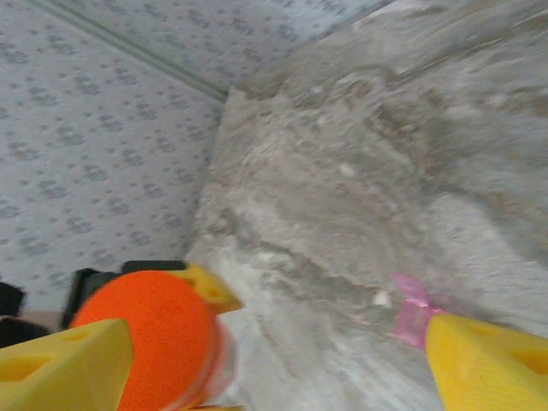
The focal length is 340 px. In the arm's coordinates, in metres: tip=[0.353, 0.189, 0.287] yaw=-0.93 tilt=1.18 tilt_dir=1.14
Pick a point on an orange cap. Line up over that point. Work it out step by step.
Orange cap: at (172, 323)
Where the gripper would land: right of the image
Offset right in the image ≈ -0.048 m
Offset up in the image ≈ 0.008 m
Image right, in the arm's axes = (cos(yaw), sin(yaw)) = (cos(-0.93), sin(-0.93)) = (0.598, -0.802)
Image up, in the arm's axes = (-sin(yaw), cos(yaw)) = (0.802, 0.598)
Move = offset right * image right + offset up * image up = -0.048 * (0.598, -0.802) + 0.008 * (0.802, 0.598) = (-0.022, 0.043) m
New position = tip + move = (0.353, 0.189) + (-0.022, 0.043) = (0.331, 0.232) m
Distance to move = sqrt((-0.022)^2 + 0.043^2) = 0.048 m
Already lined up (within 0.02 m)? 0.048 >= 0.02, so no
